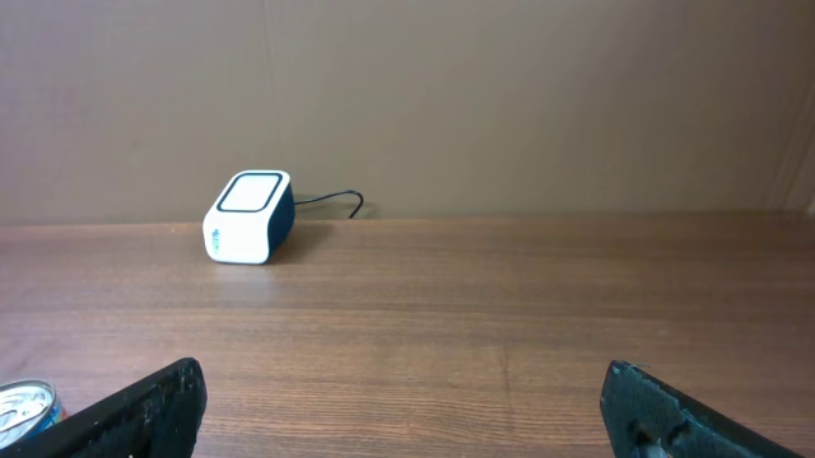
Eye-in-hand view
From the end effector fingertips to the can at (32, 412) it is 33.9 centimetres.
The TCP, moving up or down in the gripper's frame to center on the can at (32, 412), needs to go 16.7 centimetres down.
